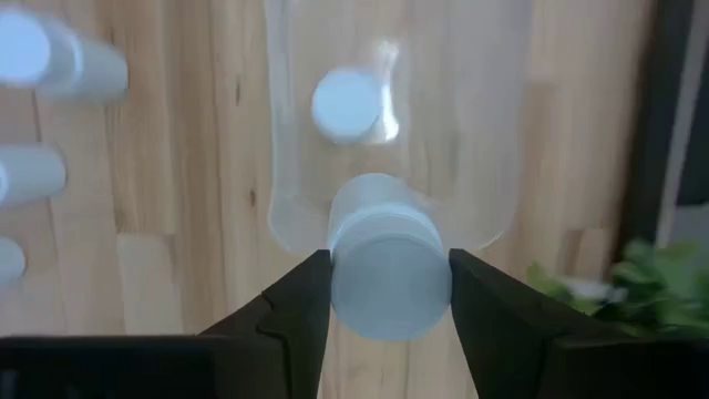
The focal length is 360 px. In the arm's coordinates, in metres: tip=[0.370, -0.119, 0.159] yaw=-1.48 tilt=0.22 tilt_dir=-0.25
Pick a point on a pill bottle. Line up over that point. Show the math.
Pill bottle: at (387, 264)
Going straight down, the gripper lands at: (390, 262)
Error right in the picture ≈ -0.002 m
Error up in the picture ≈ 0.002 m
Picture right, in the arm's axes = (cos(yaw), sin(yaw)) = (cos(-1.48), sin(-1.48)) = (0.091, -0.996)
Picture up, in the arm's axes = (-sin(yaw), cos(yaw)) = (0.996, 0.091)
Move = error right × picture right + error up × picture up = -0.002 × (0.091, -0.996) + 0.002 × (0.996, 0.091) = (0.002, 0.002) m
New position = tip + move = (0.370, -0.119) + (0.002, 0.002) = (0.372, -0.117) m
Distance to move = √(0.002² + 0.002²) = 0.003 m
Lined up already (within 0.02 m)? 0.003 < 0.02, so yes
